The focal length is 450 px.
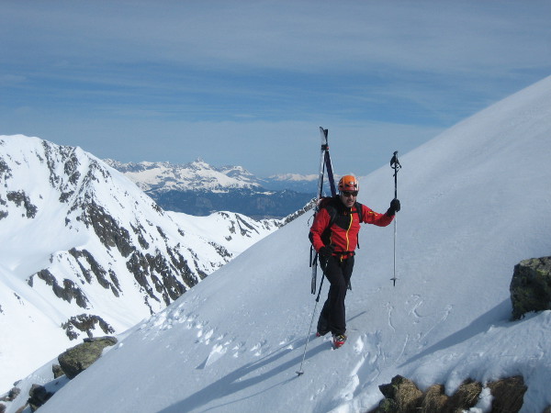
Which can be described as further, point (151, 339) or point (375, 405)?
point (151, 339)

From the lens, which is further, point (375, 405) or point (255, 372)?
point (255, 372)

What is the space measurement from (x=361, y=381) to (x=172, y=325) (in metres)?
10.7

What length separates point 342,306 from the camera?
8781 mm

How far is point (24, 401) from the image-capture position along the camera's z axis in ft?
81.5

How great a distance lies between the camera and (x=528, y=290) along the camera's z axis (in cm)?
664

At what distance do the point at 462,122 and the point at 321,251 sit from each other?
50.4 feet

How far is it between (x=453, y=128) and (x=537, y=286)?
15305 millimetres

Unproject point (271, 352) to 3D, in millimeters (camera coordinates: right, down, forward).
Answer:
(-94, 3348, 10234)

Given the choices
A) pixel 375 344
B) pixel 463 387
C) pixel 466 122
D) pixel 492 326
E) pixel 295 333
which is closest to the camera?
pixel 463 387

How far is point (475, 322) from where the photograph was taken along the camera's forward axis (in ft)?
24.5

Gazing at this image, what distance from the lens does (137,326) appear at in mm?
22500

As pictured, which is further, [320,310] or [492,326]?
[320,310]

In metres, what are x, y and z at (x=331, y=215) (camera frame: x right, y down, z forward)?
(1.10, 0.17, 8.75)

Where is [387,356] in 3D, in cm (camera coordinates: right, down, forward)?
(196, 264, 786)

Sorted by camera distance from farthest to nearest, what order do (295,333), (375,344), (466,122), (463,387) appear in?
(466,122), (295,333), (375,344), (463,387)

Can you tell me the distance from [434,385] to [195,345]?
8651 mm

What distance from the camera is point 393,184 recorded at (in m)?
16.9

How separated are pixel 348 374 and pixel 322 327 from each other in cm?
152

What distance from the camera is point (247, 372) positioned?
32.7 feet

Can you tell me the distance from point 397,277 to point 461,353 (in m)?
3.71

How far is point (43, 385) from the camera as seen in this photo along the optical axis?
23.1m

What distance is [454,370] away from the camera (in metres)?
6.32
